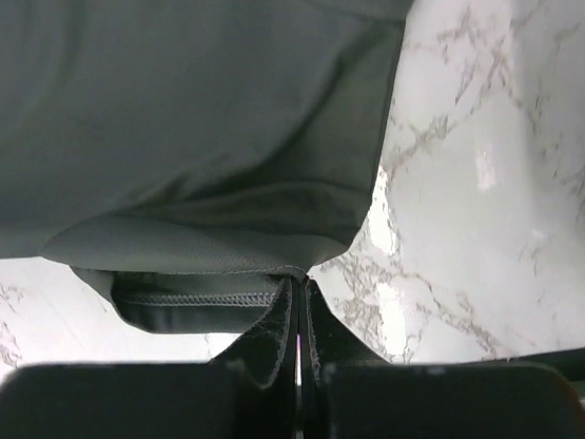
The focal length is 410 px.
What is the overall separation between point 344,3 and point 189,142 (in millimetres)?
122

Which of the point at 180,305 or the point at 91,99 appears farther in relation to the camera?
the point at 91,99

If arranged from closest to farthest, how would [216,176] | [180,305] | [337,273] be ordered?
[180,305] < [216,176] < [337,273]

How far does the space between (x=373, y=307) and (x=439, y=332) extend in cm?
4.9

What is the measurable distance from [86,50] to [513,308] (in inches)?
12.48

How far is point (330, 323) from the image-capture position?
10.1 centimetres

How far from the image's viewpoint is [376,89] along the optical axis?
0.246 m

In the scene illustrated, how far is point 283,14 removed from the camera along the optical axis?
0.241 metres

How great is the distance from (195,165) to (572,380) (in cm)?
29.4

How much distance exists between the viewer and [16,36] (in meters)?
0.256

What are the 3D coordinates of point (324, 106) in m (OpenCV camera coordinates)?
(0.019, -0.068, 0.248)

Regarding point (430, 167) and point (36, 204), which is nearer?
point (430, 167)

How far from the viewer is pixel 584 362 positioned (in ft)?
0.894

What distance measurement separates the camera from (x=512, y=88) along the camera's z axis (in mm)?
245

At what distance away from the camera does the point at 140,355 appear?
292 millimetres

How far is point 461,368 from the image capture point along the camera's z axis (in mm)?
33

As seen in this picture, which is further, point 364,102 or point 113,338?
point 113,338

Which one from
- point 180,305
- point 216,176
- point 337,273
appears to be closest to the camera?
point 180,305

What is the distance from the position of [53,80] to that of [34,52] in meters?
0.019

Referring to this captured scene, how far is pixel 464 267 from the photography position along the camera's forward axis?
0.266 m

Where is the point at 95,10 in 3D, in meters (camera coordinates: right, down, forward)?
(-0.116, -0.123, 0.247)

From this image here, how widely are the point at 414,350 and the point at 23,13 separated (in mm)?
326

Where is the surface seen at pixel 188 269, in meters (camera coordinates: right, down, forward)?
(-0.052, 0.025, 0.207)
